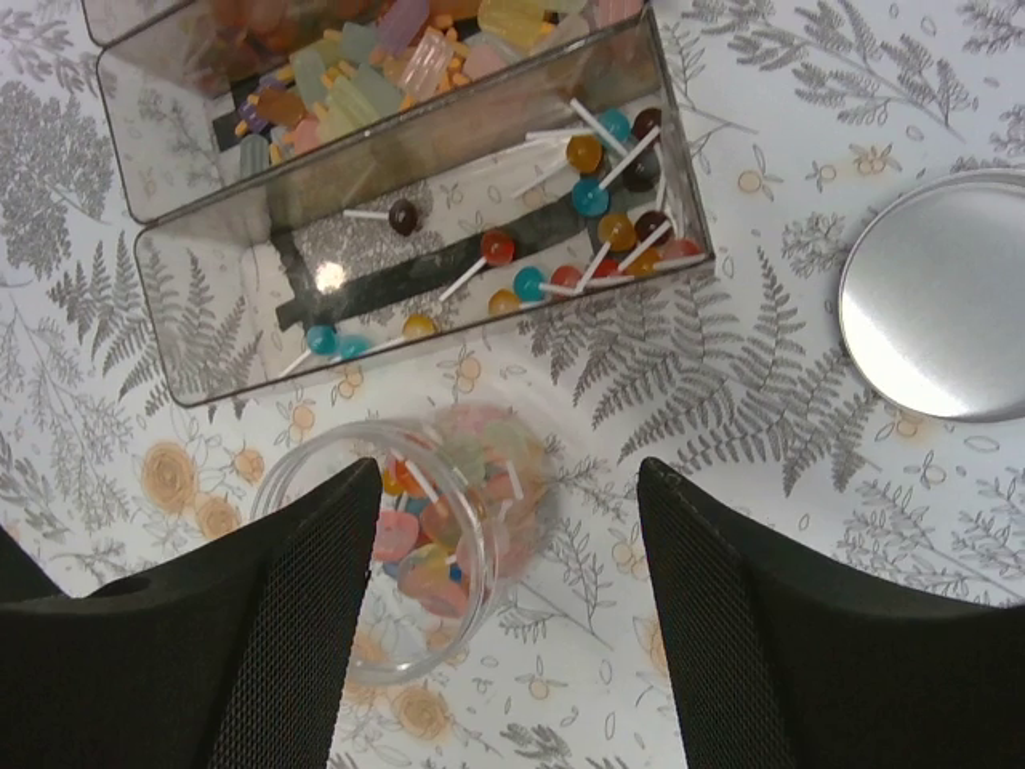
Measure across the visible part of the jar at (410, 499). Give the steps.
Physical size ≈ 7.3 cm
Edges: (367, 422), (479, 623)
Size in pixels = √((479 - 367)² + (623 - 422)²) = 230 px
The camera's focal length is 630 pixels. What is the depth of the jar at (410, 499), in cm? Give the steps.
Depth = focal length × physical size / size in pixels = 630 × 7.3 / 230 = 20.0 cm
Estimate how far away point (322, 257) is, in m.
0.308
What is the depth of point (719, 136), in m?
0.246
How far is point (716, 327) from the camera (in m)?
0.251
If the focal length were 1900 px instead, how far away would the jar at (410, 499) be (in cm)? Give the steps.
Depth = focal length × physical size / size in pixels = 1900 × 7.3 / 230 = 60.3 cm
